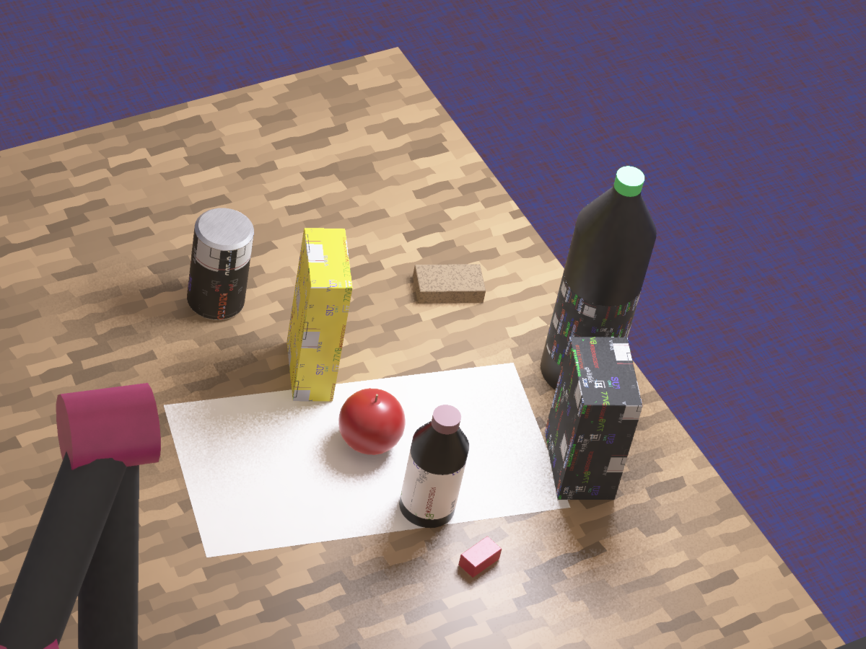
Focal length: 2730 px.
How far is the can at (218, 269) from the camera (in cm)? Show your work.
Actual size: about 13.2 cm
Edge pixels: (212, 319), (226, 208)
Apparent size = sqrt((226 - 212)^2 + (319 - 208)^2) = 112 px
Distance from the camera = focal length * actual size / apparent size = 2730 * 13.2 / 112 = 321.8 cm
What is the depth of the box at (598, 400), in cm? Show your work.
Actual size: about 18.7 cm
Edge pixels: (572, 499), (615, 337)
Apparent size = sqrt((615 - 572)^2 + (499 - 337)^2) = 168 px
Distance from the camera = focal length * actual size / apparent size = 2730 * 18.7 / 168 = 303.9 cm
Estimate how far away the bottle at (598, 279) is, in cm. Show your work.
Actual size: about 8.7 cm
Edge pixels: (563, 270), (640, 291)
Apparent size = sqrt((640 - 563)^2 + (291 - 270)^2) = 80 px
Distance from the camera = focal length * actual size / apparent size = 2730 * 8.7 / 80 = 296.9 cm
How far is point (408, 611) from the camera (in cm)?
285.7
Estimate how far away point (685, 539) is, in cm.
297.6
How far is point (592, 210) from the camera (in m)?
2.933
